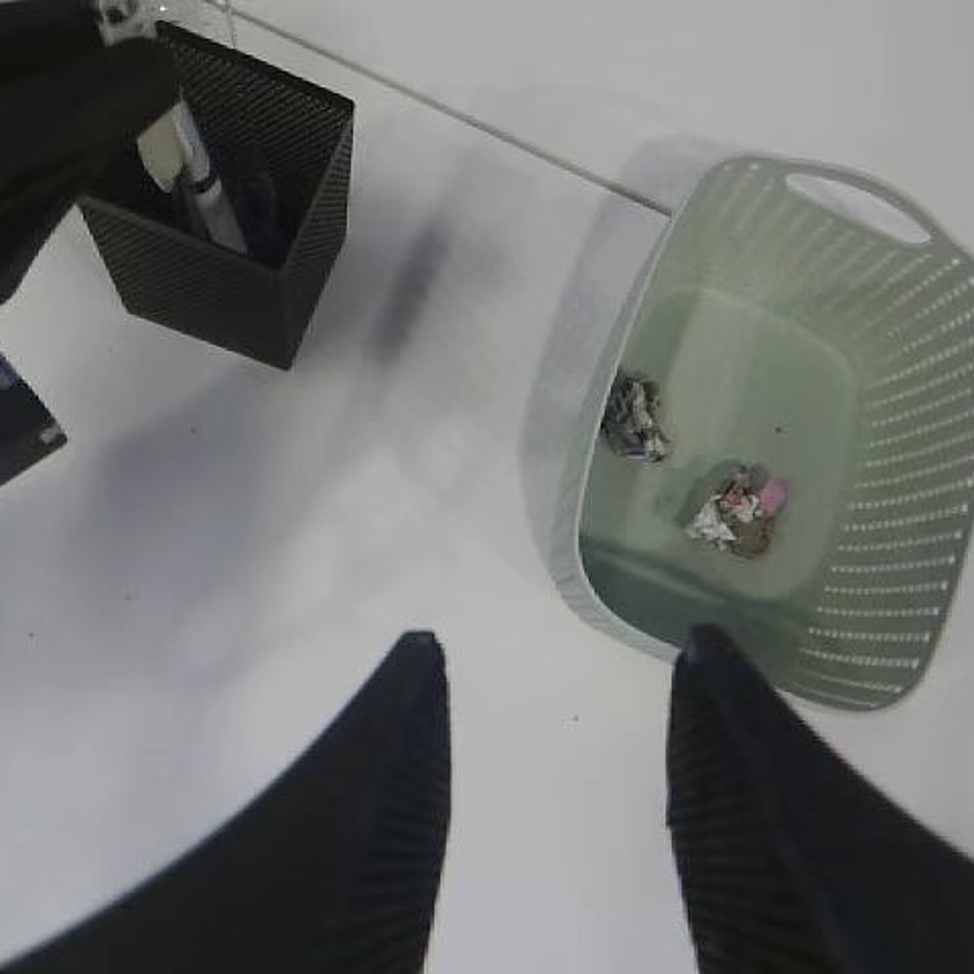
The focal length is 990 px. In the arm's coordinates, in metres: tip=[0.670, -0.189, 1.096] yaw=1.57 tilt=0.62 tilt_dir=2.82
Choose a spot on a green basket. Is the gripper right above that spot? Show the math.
Green basket: at (816, 345)
Spot straight below the gripper: (381, 620)
Offset right in the image ≈ 0.210 m
Offset up in the image ≈ 0.132 m
Image right, in the arm's axes = (cos(yaw), sin(yaw)) = (cos(1.57), sin(1.57)) = (0.001, 1.000)
Image up, in the arm's axes = (-sin(yaw), cos(yaw)) = (-1.000, 0.001)
Move = offset right × image right + offset up × image up = 0.210 × (0.001, 1.000) + 0.132 × (-1.000, 0.001) = (-0.132, 0.210) m
New position = tip + move = (0.670, -0.189) + (-0.132, 0.210) = (0.538, 0.021) m
Distance to move = √((-0.132)² + 0.210²) = 0.248 m
Lined up (within 0.02 m)? 0.248 ≥ 0.02, so no
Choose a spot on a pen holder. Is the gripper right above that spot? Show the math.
Pen holder: at (281, 132)
Spot straight below the gripper: (381, 620)
Offset right in the image ≈ -0.046 m
Offset up in the image ≈ 0.185 m
Image right, in the arm's axes = (cos(yaw), sin(yaw)) = (cos(1.57), sin(1.57)) = (0.001, 1.000)
Image up, in the arm's axes = (-sin(yaw), cos(yaw)) = (-1.000, 0.001)
Move = offset right × image right + offset up × image up = -0.046 × (0.001, 1.000) + 0.185 × (-1.000, 0.001) = (-0.185, -0.046) m
New position = tip + move = (0.670, -0.189) + (-0.185, -0.046) = (0.485, -0.235) m
Distance to move = √((-0.185)² + (-0.046)²) = 0.191 m
Lined up (within 0.02 m)? 0.191 ≥ 0.02, so no
